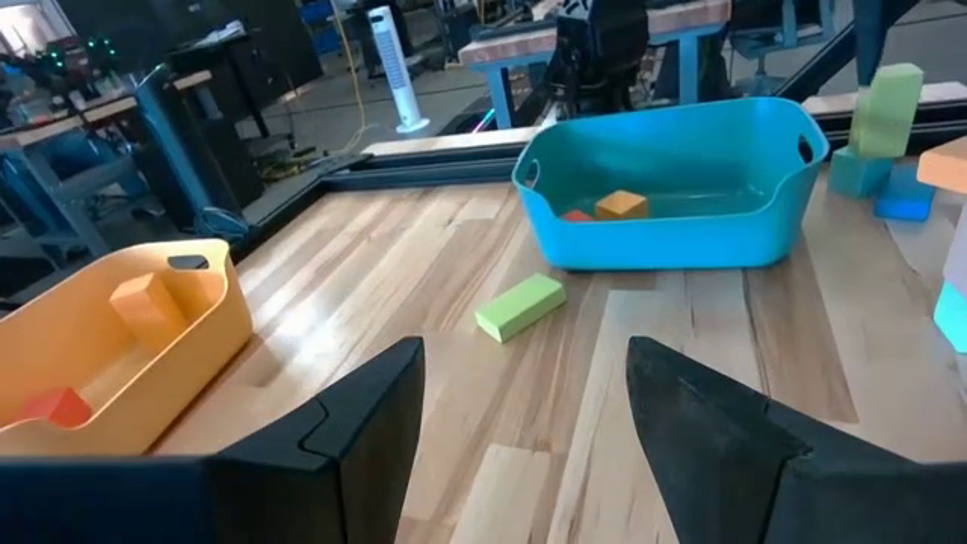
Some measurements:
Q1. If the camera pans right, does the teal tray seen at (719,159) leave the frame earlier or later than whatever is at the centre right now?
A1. Later

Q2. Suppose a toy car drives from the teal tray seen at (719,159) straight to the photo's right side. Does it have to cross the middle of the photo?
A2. No

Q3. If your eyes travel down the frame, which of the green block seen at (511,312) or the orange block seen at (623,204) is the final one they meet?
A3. The green block

